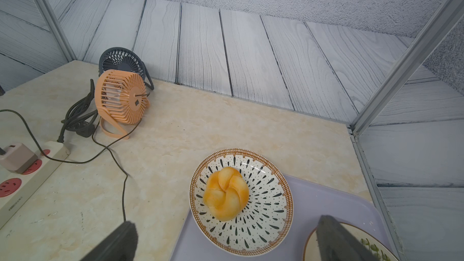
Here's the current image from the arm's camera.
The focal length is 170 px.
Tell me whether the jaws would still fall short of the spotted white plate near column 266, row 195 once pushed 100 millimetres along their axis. yes
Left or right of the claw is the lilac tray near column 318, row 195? right
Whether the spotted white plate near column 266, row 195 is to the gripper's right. yes
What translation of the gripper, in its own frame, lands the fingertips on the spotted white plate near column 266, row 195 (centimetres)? 9.4 centimetres right, 18.8 centimetres down, 19.4 centimetres forward
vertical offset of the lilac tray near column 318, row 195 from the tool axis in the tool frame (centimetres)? 20.7 centimetres down
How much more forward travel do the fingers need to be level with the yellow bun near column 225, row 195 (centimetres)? around 16.8 centimetres
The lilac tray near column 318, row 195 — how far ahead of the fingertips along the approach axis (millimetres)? around 213 millimetres
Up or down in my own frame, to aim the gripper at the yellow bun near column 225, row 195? down
